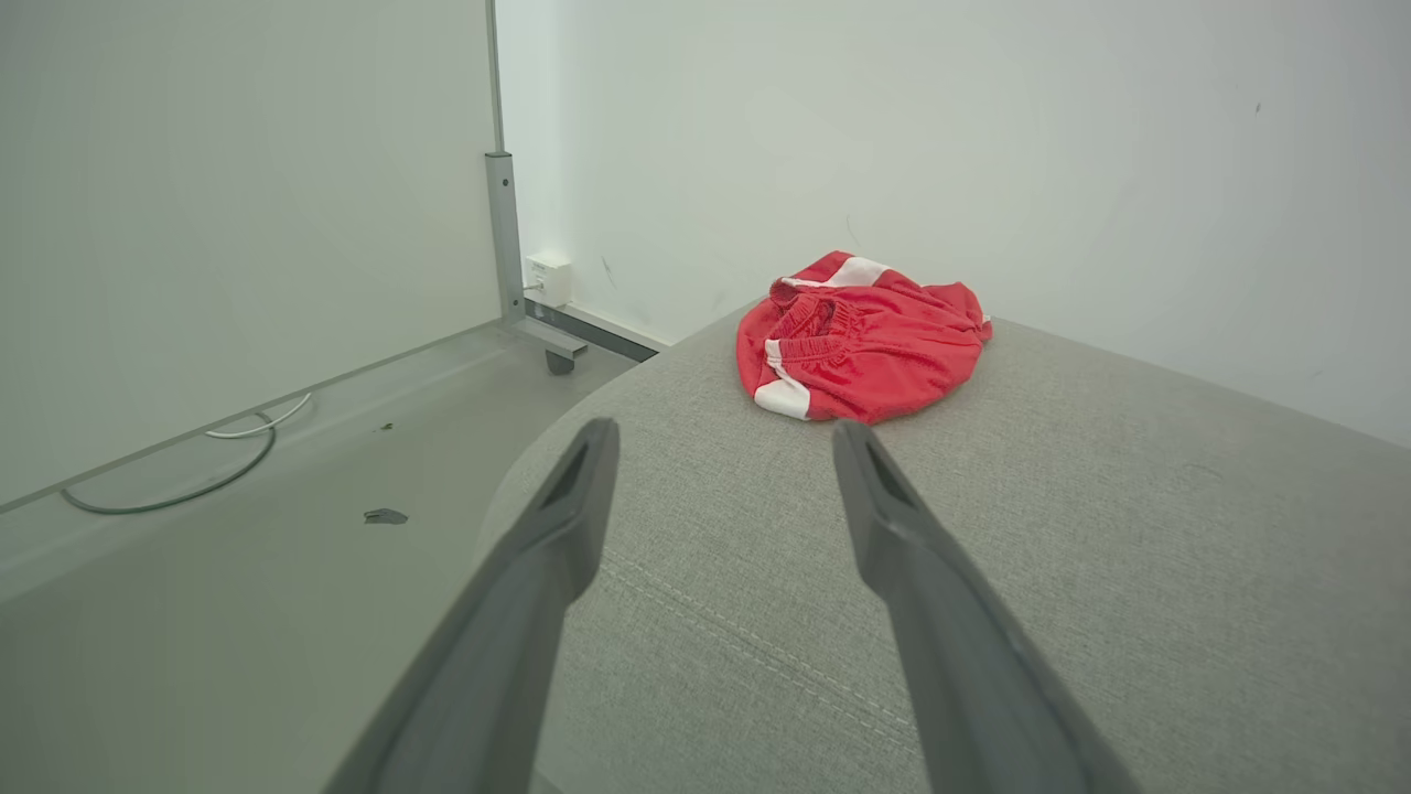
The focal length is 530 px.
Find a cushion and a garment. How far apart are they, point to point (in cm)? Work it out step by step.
Cushion: at (1102, 551), depth ≈ 26.4 cm
Garment: at (860, 347), depth ≈ 36.8 cm
Gap across the image ≈ 15.0 cm
Depth gap = 36.8 - 26.4 = 10.4 cm
Distance = sqrt(gap across the image^2 + depth gap^2) = sqrt(15.0^2 + 10.4^2) = 18.3 cm
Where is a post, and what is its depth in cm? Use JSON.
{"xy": [506, 236], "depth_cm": 91.4}
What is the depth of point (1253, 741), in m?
0.197
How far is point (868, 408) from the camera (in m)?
0.328
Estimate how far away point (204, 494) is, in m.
0.663
